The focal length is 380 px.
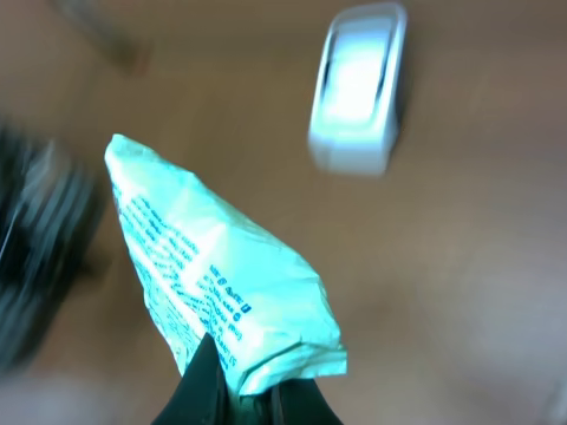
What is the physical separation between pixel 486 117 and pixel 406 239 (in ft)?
0.546

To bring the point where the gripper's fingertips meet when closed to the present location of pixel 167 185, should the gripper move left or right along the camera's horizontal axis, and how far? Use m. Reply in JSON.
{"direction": "left", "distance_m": 0.027}

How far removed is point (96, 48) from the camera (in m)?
0.899

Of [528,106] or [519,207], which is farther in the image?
[528,106]

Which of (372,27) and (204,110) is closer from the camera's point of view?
(372,27)

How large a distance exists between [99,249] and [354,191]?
1.435 feet

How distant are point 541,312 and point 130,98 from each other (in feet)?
2.586

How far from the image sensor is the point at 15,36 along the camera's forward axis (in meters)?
0.831

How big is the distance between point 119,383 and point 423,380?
37.9 centimetres

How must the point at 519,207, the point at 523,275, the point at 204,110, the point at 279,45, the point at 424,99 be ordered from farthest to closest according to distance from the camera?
1. the point at 204,110
2. the point at 279,45
3. the point at 424,99
4. the point at 519,207
5. the point at 523,275

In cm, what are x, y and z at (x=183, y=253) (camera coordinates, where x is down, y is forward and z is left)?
(1.0, 9.4, 2.5)

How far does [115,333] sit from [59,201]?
22.7 centimetres

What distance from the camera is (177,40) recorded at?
678 mm

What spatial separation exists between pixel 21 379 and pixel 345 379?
0.523 metres

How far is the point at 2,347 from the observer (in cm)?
53.3

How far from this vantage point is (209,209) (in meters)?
0.100

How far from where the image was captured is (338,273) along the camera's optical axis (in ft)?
1.429

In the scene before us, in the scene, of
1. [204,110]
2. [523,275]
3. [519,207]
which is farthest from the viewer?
[204,110]

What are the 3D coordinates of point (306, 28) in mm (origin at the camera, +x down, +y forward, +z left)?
(-253, 527, -31)

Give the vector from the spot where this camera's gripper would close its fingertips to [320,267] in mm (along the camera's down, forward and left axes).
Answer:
(29, 352, -48)

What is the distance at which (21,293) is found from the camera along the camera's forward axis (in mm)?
533

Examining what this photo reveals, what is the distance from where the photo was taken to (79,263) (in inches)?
24.85

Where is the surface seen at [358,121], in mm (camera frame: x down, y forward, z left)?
(-100, 424, -81)

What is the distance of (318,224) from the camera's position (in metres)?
0.472

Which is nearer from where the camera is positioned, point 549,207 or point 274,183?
point 549,207

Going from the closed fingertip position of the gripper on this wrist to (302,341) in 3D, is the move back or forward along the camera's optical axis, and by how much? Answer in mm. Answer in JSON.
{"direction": "back", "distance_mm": 19}

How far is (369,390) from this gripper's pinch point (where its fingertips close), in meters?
0.321
